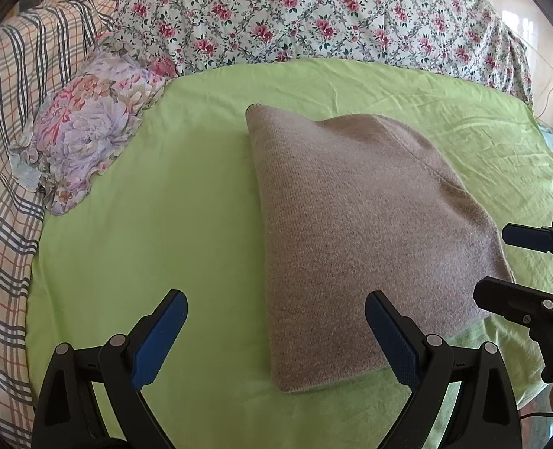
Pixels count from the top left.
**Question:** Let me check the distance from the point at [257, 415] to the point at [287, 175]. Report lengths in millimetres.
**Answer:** 199 mm

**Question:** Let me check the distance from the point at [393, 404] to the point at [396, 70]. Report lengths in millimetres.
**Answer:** 629 mm

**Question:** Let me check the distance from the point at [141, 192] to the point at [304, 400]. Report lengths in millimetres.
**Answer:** 327 mm

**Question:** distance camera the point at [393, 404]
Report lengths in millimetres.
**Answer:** 122 mm

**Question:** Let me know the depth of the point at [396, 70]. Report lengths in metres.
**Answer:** 0.407 m

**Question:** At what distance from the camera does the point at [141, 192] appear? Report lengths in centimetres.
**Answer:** 29.3 cm

